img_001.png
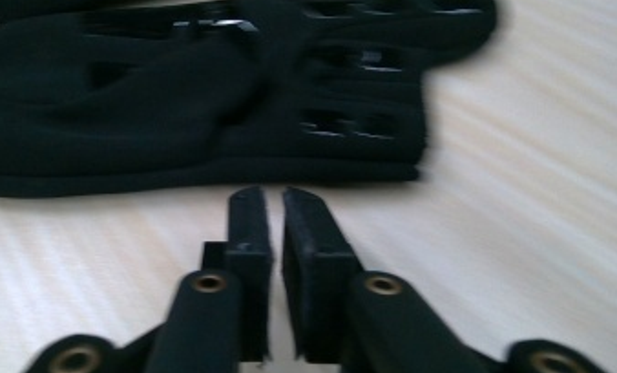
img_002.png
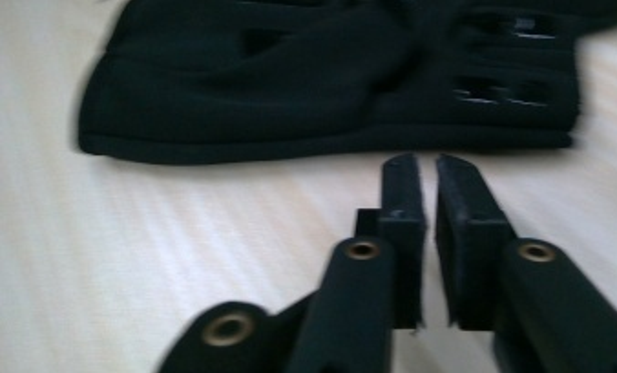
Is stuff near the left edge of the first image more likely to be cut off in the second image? no
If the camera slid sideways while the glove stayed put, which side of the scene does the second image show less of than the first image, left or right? right
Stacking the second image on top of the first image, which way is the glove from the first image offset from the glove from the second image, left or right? left
